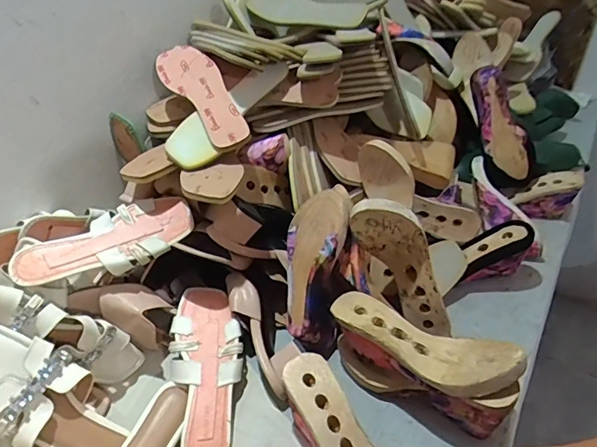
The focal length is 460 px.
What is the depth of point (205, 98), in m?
0.710
